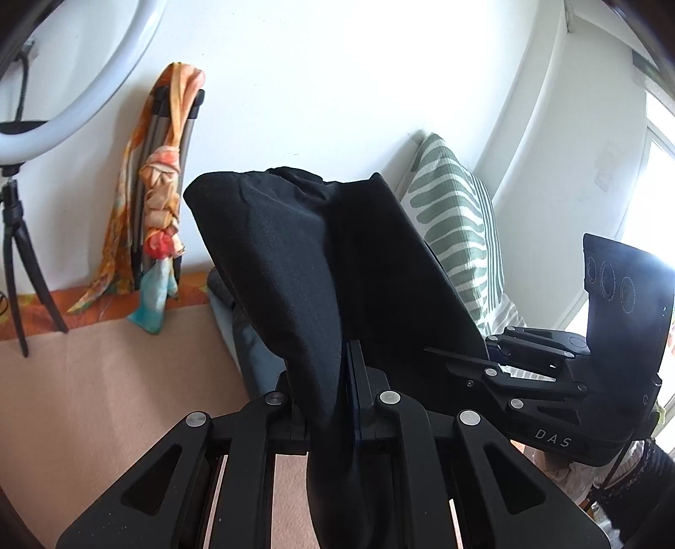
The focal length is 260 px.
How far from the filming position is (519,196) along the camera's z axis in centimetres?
98.0

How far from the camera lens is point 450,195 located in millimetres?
548

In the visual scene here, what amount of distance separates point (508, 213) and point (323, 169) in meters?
1.05

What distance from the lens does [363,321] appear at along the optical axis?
0.522 feet

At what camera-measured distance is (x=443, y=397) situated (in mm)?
132

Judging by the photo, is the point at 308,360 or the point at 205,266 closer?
the point at 308,360

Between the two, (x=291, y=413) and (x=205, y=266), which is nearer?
(x=291, y=413)

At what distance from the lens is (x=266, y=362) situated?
0.830 ft

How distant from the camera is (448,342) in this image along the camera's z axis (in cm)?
14.7

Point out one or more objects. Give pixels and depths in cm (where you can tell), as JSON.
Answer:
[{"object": "beige bed cover", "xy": [106, 401]}, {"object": "orange scarf", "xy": [160, 211], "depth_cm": 22.0}]

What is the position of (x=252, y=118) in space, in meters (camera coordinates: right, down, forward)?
(-0.119, -0.239, 0.314)

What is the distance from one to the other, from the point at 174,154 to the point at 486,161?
44.47 inches

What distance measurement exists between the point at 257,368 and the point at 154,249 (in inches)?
6.68

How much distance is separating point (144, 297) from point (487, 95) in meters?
1.11

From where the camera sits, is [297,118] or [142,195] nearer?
[142,195]

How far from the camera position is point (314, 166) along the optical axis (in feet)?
1.48

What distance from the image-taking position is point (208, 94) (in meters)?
0.25

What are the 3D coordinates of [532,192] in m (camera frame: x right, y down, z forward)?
(0.963, -0.428, 0.928)
